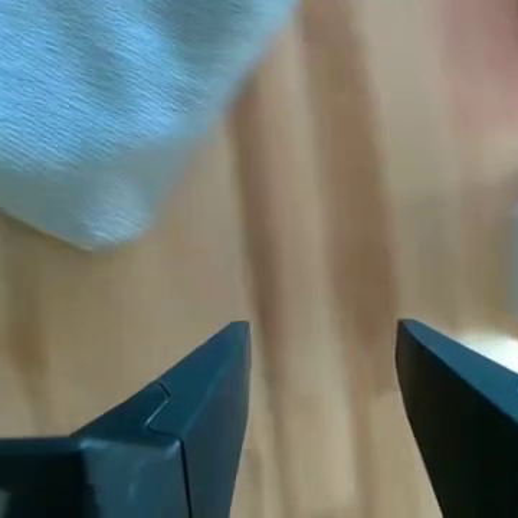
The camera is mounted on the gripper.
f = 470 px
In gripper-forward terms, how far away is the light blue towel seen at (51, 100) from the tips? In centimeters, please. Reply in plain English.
Around 9 cm forward.
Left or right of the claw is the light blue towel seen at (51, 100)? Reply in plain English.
From what I can see, left.
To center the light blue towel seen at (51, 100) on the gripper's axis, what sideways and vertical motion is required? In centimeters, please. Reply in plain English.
You'd move 10 cm left and 5 cm up.
